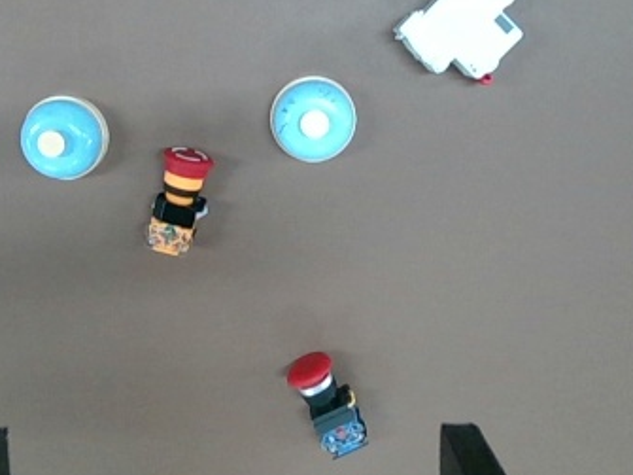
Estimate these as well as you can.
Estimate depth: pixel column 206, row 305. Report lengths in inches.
23.2 inches
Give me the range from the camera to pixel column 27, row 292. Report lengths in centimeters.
58.1 centimeters
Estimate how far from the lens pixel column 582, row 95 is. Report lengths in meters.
0.554 meters
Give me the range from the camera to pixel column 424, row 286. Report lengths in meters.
0.591 meters
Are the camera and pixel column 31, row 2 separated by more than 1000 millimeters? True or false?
False
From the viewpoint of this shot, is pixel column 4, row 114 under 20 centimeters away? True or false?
False
